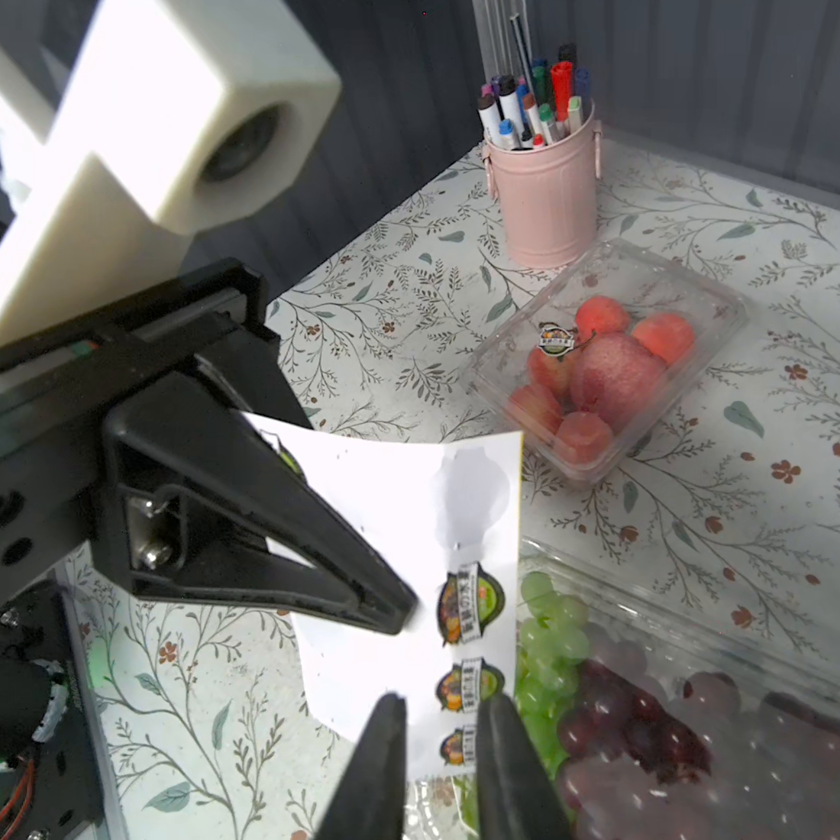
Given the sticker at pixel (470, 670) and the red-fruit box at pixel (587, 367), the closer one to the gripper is the sticker.
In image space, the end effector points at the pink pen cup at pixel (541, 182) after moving up.
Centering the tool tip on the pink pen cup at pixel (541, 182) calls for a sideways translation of 7.5 cm right.
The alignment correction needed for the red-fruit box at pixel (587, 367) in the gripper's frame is 8.8 cm right and 2.9 cm down.
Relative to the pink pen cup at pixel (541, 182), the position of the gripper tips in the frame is lower.
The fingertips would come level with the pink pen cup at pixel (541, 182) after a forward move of 42.7 cm.
